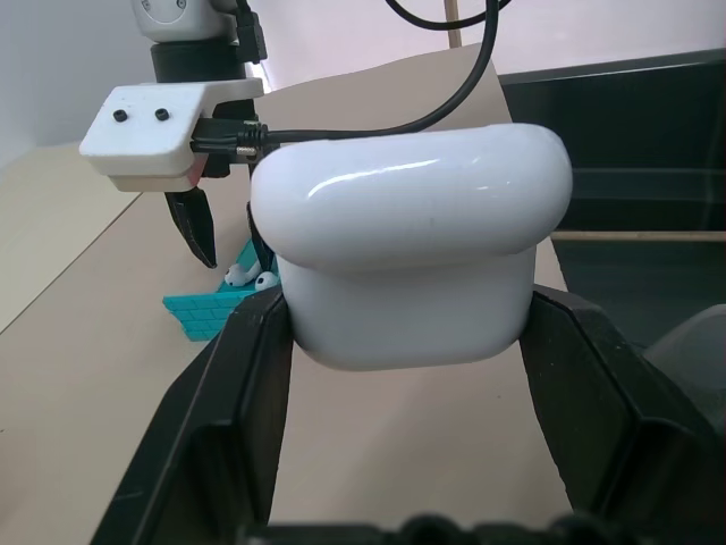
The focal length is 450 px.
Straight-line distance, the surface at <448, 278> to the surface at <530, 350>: 0.9 inches.
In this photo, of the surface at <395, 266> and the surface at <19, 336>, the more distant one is the surface at <19, 336>.
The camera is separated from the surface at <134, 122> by 7.2 inches.
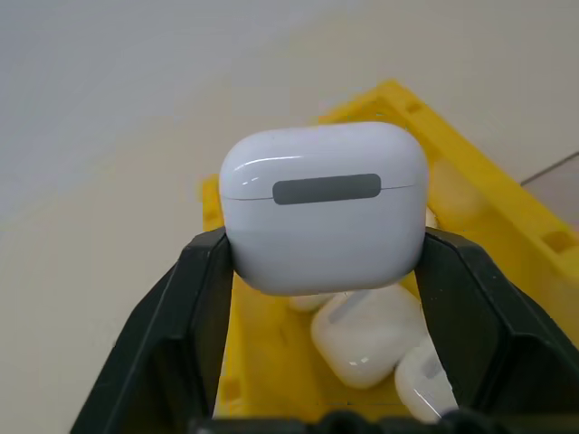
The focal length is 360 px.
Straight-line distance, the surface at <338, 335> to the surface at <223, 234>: 3.8 inches.
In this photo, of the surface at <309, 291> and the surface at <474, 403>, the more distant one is the surface at <309, 291>.
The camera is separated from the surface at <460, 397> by 2.8 inches.
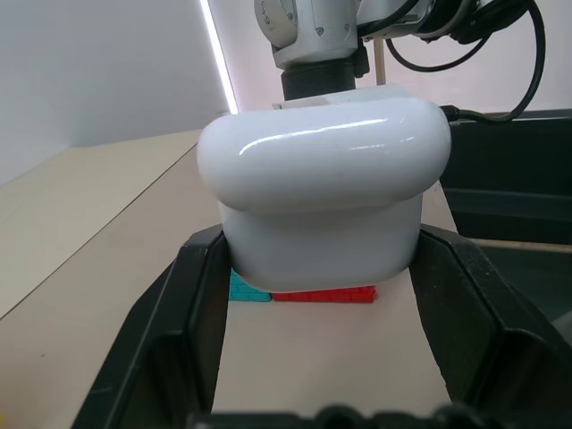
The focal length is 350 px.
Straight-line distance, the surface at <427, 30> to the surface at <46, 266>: 16.4 inches.
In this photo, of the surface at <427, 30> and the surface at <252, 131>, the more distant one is the surface at <427, 30>.
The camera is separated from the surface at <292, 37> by 8.6 inches.
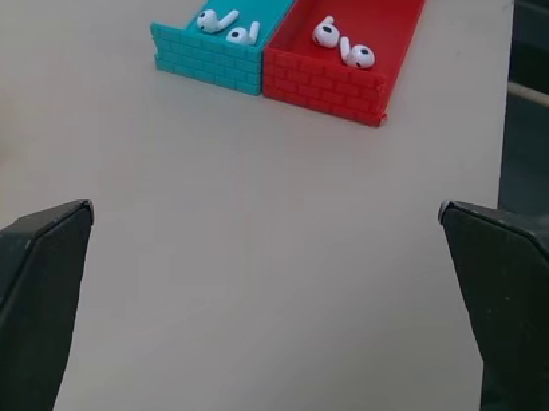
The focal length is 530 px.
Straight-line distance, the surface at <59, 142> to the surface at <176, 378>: 6.0 inches.
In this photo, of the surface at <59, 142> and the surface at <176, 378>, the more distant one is the surface at <59, 142>.
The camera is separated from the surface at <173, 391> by 8.2 inches.
